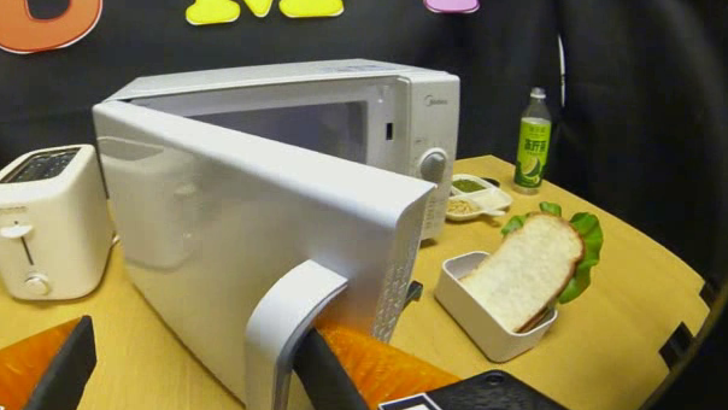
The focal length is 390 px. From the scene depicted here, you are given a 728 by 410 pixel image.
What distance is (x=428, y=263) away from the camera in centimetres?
49.9

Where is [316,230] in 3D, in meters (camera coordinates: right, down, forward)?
(-0.017, 0.011, 0.143)

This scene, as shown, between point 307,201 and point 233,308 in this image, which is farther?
point 233,308

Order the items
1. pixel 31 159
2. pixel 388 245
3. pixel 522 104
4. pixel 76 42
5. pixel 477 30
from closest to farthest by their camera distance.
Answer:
1. pixel 388 245
2. pixel 31 159
3. pixel 76 42
4. pixel 477 30
5. pixel 522 104

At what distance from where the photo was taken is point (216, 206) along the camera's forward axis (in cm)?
18.3

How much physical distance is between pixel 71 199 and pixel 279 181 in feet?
0.993

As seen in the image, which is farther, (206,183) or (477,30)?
(477,30)

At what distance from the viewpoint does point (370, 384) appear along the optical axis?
0.106 m

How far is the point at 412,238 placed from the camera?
0.143m

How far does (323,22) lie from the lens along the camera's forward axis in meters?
0.761

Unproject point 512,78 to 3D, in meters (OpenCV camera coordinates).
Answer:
(0.449, -0.357, 0.981)

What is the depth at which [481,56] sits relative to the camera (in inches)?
36.02

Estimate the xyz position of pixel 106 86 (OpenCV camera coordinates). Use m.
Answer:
(-0.479, -0.260, 0.580)

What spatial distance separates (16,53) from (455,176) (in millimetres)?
901

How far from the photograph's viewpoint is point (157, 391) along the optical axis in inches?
10.28

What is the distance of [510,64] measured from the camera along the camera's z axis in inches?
37.85

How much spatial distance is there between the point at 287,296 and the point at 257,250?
1.68 inches

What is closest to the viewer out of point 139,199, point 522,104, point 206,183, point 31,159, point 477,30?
point 206,183

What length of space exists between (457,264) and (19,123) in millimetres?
801

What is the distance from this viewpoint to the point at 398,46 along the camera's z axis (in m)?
0.840

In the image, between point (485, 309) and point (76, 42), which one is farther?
point (76, 42)

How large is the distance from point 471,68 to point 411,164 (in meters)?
0.616

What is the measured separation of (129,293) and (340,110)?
1.178 ft
